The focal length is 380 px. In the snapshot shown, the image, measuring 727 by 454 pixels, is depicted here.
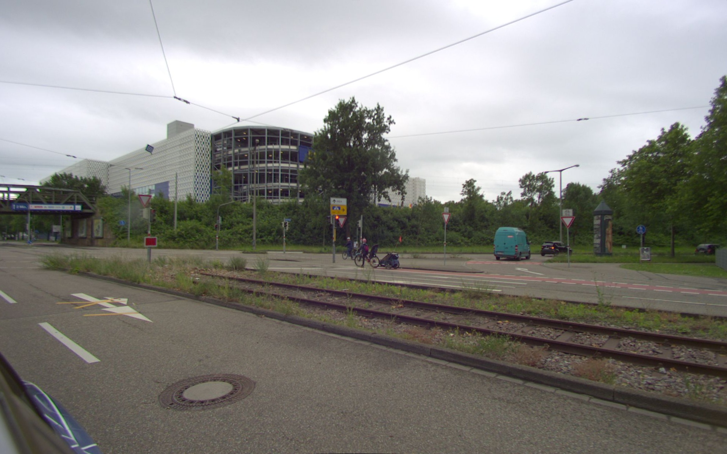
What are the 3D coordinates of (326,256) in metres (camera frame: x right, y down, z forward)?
(-2.93, 2.84, 35.53)

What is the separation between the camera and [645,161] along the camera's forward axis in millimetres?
36305

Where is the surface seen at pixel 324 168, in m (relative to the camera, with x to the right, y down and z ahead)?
(-4.63, -7.72, 52.03)

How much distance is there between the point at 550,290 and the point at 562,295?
1.41 m

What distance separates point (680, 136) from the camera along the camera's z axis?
1432 inches

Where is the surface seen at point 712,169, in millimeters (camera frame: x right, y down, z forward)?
(28030, -4314, 29861)

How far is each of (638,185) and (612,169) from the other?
45.7 metres

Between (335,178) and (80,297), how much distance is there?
44.5 m

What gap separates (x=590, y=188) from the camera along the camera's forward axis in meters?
61.5

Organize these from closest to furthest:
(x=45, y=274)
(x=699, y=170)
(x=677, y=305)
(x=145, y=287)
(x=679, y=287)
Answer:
1. (x=677, y=305)
2. (x=145, y=287)
3. (x=679, y=287)
4. (x=45, y=274)
5. (x=699, y=170)

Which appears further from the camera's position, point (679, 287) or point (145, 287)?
point (679, 287)

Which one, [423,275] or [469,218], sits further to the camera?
[469,218]

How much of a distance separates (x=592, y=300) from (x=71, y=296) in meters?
13.3

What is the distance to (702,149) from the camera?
29.7 meters

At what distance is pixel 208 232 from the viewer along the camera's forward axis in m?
51.7

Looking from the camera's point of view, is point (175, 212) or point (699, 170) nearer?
point (699, 170)

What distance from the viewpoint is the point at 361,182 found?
55.7 m

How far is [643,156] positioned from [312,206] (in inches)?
1479

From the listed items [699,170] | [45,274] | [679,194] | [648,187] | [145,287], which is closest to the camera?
[145,287]

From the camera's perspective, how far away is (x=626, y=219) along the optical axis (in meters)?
74.5

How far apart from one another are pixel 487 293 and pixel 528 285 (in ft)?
15.0

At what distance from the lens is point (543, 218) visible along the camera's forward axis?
73.6 metres

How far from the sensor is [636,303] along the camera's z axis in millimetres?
9362
